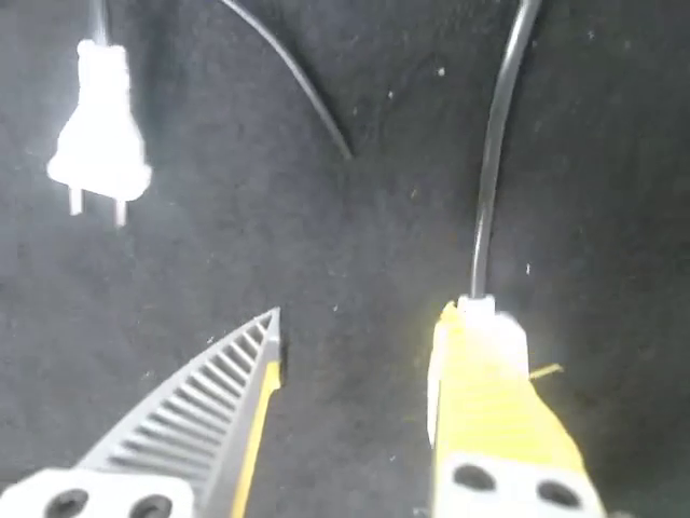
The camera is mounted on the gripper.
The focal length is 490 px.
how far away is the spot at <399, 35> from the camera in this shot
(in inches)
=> Its depth is about 5.3 inches.
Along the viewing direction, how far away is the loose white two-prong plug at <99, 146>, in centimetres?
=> Looks like 13.1 centimetres.
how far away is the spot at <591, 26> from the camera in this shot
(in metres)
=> I'd say 0.134 metres.
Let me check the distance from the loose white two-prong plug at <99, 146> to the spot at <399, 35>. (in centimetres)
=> I get 8.6 centimetres.
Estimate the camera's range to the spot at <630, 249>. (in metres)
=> Estimated at 0.158 metres.
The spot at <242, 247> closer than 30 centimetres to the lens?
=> yep
